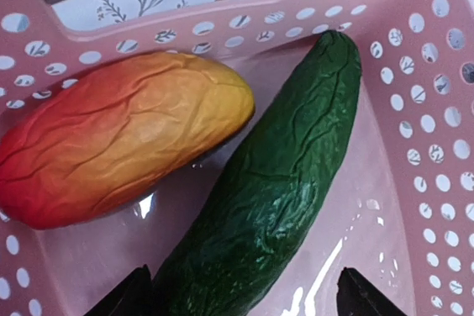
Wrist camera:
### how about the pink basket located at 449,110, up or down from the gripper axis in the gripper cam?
up

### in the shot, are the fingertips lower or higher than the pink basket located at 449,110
lower

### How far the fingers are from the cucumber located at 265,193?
approx. 3.4 centimetres

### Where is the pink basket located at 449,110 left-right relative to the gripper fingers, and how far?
9.0 centimetres right

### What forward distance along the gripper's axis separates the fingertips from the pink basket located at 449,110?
approx. 3.7 centimetres

